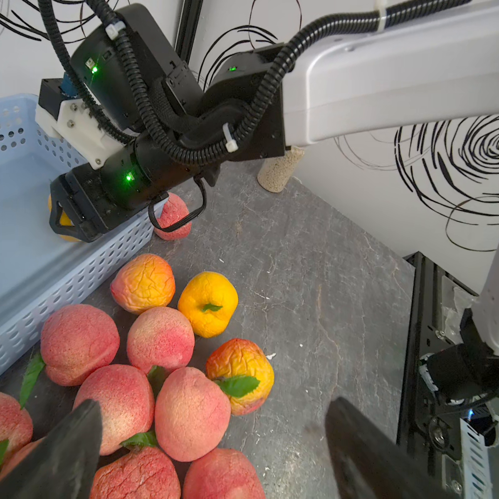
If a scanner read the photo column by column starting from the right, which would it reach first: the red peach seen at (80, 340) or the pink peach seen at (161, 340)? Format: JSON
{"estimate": "the pink peach"}
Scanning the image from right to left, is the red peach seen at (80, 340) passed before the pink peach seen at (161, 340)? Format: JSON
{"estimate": "no"}
